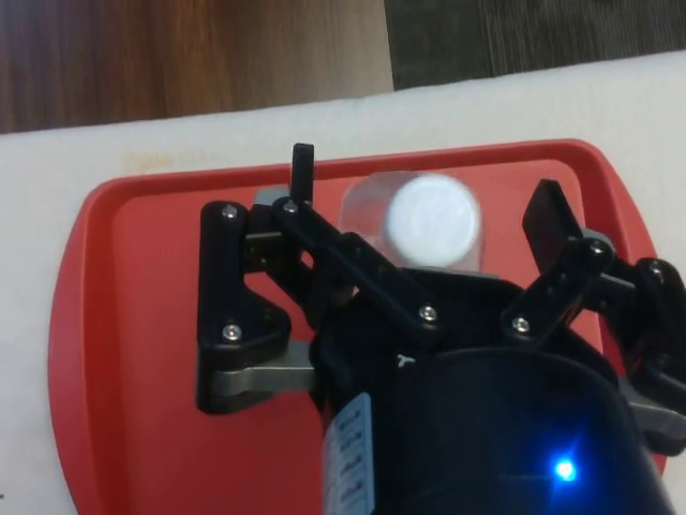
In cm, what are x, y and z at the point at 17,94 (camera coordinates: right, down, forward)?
(-23.3, -12.4, 46.8)

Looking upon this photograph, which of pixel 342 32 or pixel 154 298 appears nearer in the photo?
pixel 154 298

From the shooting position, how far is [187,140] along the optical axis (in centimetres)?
44.8

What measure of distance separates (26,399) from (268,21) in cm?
31.0

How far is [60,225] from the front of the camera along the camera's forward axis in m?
0.438

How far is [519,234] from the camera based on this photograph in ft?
1.480

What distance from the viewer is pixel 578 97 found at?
1.522ft

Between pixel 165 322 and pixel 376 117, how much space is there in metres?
0.201

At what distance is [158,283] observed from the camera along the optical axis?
0.436 meters

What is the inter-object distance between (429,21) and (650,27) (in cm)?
44.5

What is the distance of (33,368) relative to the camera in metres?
0.427

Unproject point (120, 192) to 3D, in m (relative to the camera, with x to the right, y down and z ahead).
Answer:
(-0.148, -0.050, 0.433)

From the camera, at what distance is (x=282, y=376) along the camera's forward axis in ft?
0.511

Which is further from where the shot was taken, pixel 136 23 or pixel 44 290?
pixel 136 23

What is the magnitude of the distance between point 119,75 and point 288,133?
13.4 centimetres

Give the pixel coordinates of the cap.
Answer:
(432, 221)

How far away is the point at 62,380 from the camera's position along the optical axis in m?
0.400
